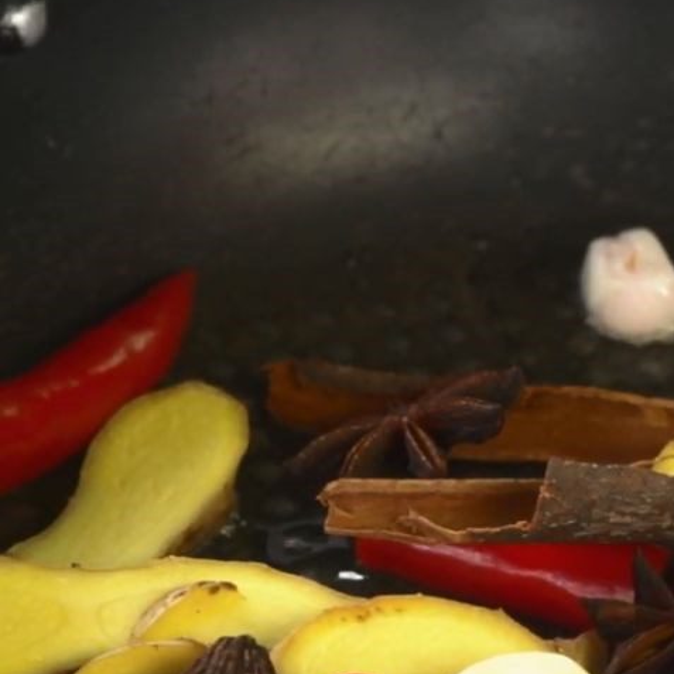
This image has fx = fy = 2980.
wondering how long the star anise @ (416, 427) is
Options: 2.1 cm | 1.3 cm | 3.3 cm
3.3 cm
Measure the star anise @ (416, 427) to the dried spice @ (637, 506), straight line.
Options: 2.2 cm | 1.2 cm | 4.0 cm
4.0 cm
